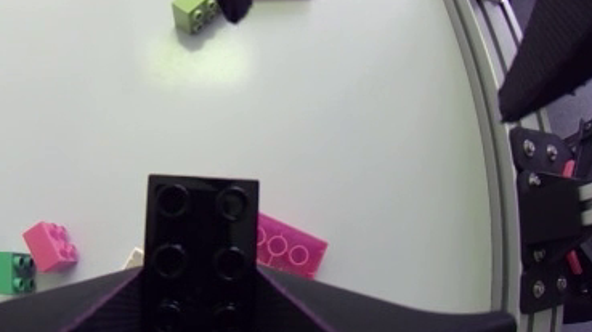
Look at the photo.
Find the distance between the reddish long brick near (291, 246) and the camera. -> 24.0 cm
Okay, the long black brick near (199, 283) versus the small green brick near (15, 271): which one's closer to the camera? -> the long black brick
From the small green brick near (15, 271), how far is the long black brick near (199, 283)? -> 19.2 cm
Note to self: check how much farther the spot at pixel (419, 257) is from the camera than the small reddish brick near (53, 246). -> 8.6 cm
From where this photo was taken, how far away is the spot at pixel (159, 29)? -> 28.6 cm
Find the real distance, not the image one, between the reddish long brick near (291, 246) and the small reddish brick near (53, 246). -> 15.9 cm
